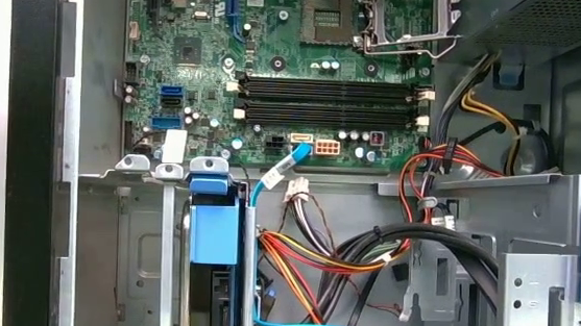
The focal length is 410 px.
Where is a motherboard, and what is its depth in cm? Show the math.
Pixel: (248, 59)
Edges: (127, 47), (431, 59)
Span in pixels = sqrt((431 - 127)^2 + (59 - 47)^2) = 304 px
Actual span ≈ 24.6 cm
Distance from the camera = focal length * actual span / span in pixels = 410 * 24.6 / 304 = 33.2 cm
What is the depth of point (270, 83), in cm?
32.4
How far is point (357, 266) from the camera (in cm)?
27.9
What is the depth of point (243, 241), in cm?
19.9
